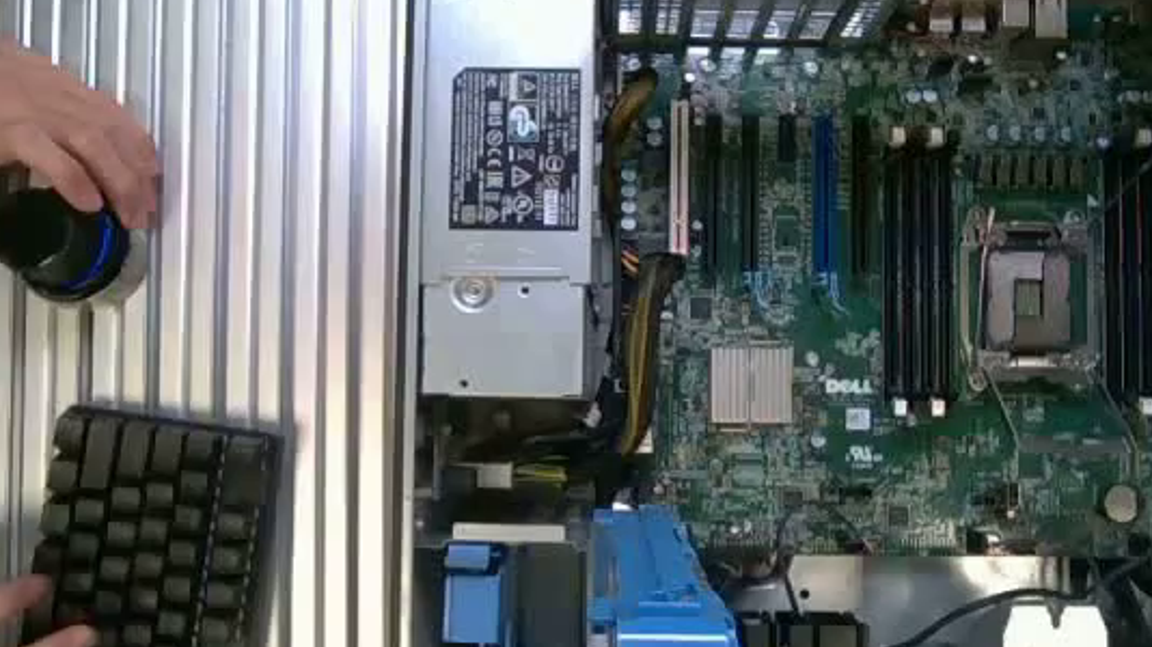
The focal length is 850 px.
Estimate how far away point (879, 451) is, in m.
0.464
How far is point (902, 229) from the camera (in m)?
0.466
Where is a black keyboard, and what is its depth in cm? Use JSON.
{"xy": [156, 512], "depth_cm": 45.7}
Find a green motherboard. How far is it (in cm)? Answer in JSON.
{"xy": [928, 313], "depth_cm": 46.4}
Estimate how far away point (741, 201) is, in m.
0.468
